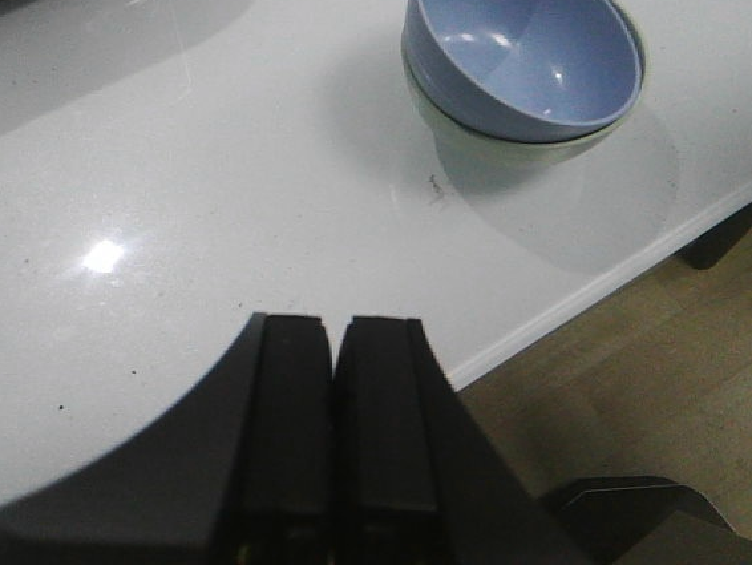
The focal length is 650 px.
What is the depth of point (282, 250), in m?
0.37
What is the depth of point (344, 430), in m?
0.09
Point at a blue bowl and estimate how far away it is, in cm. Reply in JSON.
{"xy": [517, 47], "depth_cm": 40.9}
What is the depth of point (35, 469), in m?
0.32
